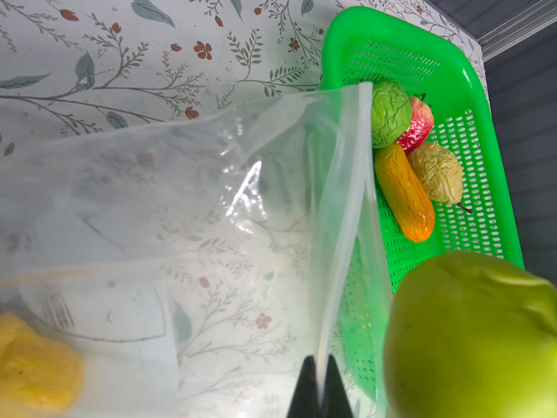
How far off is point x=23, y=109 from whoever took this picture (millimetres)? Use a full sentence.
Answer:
Looking through the camera, point x=23, y=109 is about 205 millimetres away.
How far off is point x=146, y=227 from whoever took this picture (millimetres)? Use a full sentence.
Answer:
Looking through the camera, point x=146, y=227 is about 223 millimetres away.
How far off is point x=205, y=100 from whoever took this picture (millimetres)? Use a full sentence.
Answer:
Looking through the camera, point x=205, y=100 is about 261 millimetres away.
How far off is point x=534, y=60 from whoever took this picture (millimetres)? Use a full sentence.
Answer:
Looking through the camera, point x=534, y=60 is about 533 millimetres away.
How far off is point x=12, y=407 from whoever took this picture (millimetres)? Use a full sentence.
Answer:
Looking through the camera, point x=12, y=407 is about 157 millimetres away.
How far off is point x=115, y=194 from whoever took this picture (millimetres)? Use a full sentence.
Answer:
Looking through the camera, point x=115, y=194 is about 217 millimetres away.
